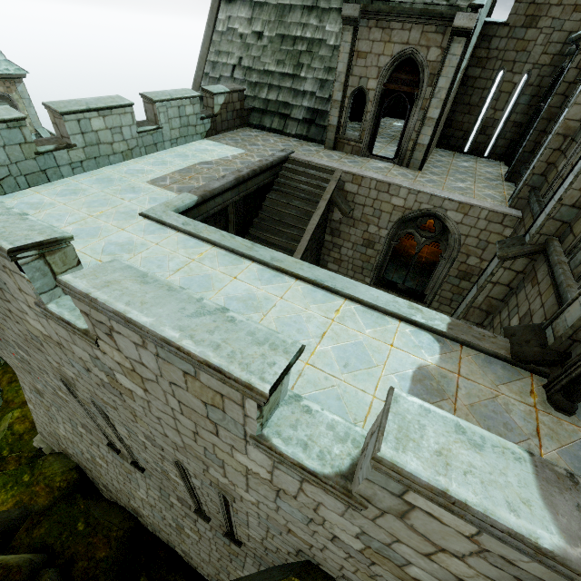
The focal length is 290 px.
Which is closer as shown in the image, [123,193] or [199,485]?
[199,485]

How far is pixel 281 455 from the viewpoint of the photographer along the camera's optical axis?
103 inches

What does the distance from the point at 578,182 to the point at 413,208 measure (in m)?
5.11

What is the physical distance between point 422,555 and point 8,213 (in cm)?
587

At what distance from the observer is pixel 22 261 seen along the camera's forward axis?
3.28m

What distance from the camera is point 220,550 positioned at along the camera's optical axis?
26.6ft

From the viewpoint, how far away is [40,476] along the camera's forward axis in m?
10.7

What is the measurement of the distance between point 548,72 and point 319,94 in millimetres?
9532

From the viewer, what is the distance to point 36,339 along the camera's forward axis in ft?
16.5

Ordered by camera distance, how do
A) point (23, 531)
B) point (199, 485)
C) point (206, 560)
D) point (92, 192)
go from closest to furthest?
1. point (199, 485)
2. point (92, 192)
3. point (206, 560)
4. point (23, 531)

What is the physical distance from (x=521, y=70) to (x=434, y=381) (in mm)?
15475

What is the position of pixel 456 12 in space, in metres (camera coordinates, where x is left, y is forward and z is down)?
(-5.16, 9.05, -8.67)

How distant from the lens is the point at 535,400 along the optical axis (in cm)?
433

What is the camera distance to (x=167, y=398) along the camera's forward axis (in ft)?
11.0

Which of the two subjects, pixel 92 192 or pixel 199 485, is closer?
pixel 199 485

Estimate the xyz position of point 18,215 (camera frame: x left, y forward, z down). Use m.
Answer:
(3.52, 3.76, -0.97)

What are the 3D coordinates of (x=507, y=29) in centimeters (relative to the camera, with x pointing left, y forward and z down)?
(-893, 1198, -1076)

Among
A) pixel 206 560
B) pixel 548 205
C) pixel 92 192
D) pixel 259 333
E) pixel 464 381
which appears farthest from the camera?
pixel 206 560

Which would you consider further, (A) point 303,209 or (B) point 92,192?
(A) point 303,209

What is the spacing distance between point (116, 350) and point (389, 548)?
3.40m

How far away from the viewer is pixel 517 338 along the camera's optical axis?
16.6ft

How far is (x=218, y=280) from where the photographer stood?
18.8ft

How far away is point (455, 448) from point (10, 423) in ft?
63.1
